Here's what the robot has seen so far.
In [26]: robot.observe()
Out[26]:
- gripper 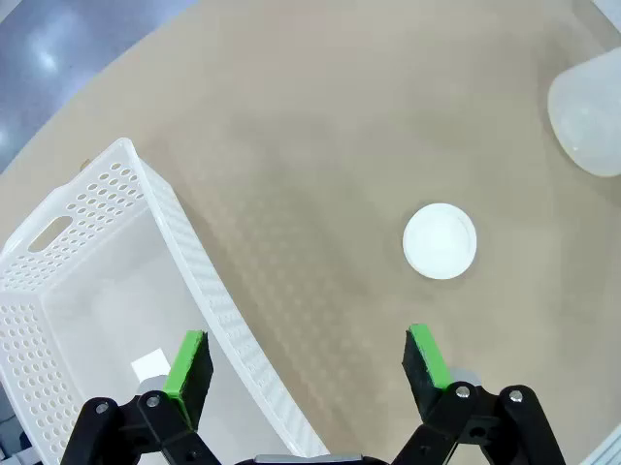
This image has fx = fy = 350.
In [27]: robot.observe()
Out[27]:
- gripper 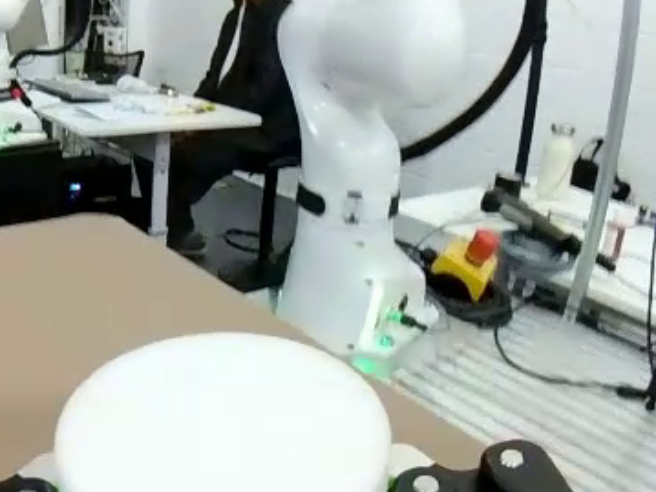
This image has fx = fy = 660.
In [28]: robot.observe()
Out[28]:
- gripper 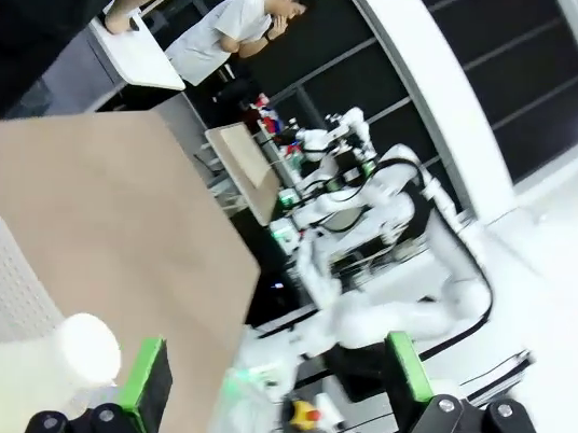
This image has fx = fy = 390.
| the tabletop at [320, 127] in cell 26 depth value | 27 cm |
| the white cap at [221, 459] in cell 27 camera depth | 9 cm |
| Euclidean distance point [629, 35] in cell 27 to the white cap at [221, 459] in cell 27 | 87 cm |
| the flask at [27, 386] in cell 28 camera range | 21 cm |
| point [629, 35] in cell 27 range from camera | 79 cm |
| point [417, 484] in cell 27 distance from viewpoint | 11 cm |
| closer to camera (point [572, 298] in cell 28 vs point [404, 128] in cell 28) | point [572, 298] in cell 28 |
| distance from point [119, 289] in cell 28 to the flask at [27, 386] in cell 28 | 35 cm |
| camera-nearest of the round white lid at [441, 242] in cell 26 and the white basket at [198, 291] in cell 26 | the white basket |
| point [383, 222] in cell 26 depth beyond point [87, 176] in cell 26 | 5 cm |
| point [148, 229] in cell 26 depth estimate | 27 cm |
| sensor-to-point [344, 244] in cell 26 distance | 26 cm |
